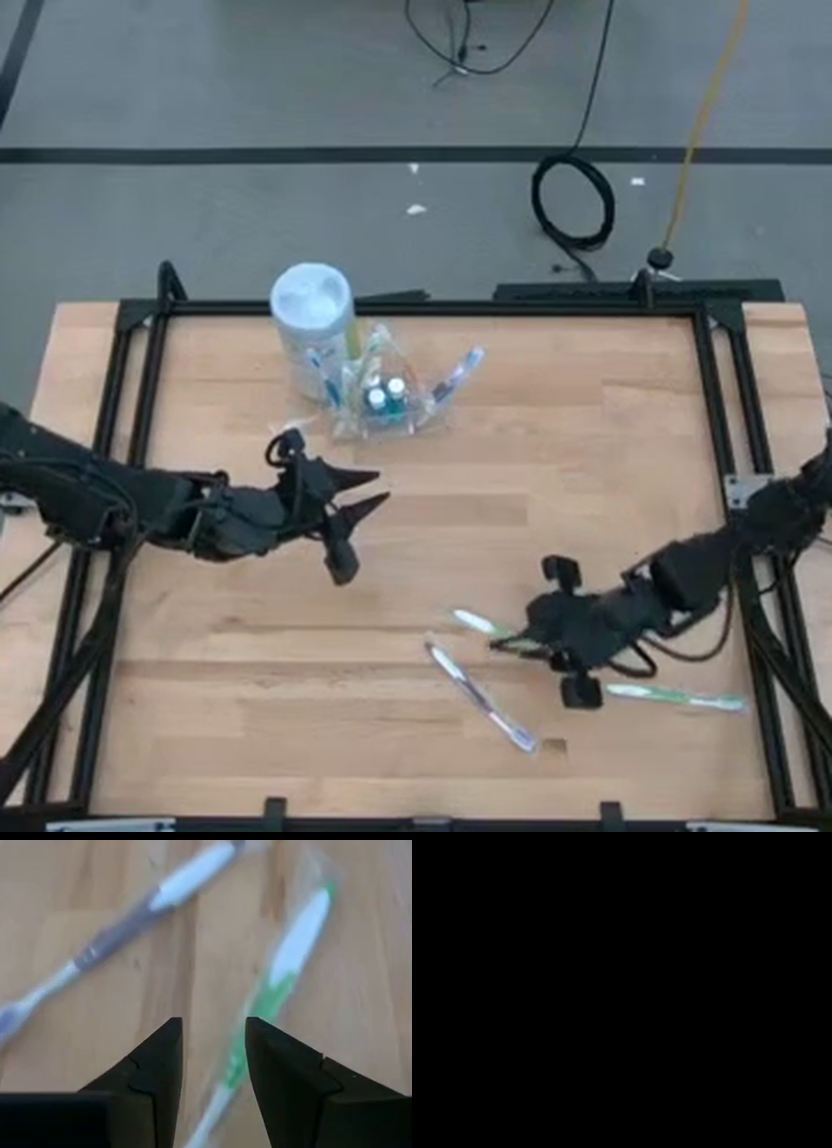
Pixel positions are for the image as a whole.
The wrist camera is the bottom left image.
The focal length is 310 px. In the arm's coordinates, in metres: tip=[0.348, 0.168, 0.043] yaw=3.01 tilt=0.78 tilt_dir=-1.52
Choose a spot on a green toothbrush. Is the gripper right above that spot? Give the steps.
Green toothbrush: at (284, 960)
Spot straight below the gripper: (221, 1050)
Offset right in the picture ≈ 0.033 m
Offset up in the picture ≈ 0.042 m
Picture right, in the arm's axes = (cos(yaw), sin(yaw)) = (cos(3.01), sin(3.01)) = (-0.991, 0.131)
Picture up, in the arm's axes = (-sin(yaw), cos(yaw)) = (-0.131, -0.991)
Move = offset right × picture right + offset up × picture up = 0.033 × (-0.991, 0.131) + 0.042 × (-0.131, -0.991) = (-0.038, -0.037) m
New position = tip + move = (0.348, 0.168) + (-0.038, -0.037) = (0.310, 0.131) m
Distance to move = √((-0.038)² + (-0.037)²) = 0.053 m
Lined up (within 0.02 m)? 0.053 ≥ 0.02, so no
